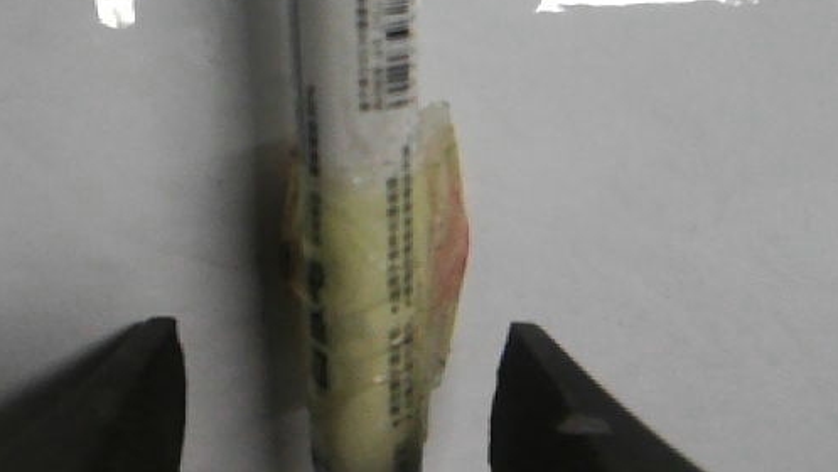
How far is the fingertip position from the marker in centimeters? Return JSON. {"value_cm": 3.5}
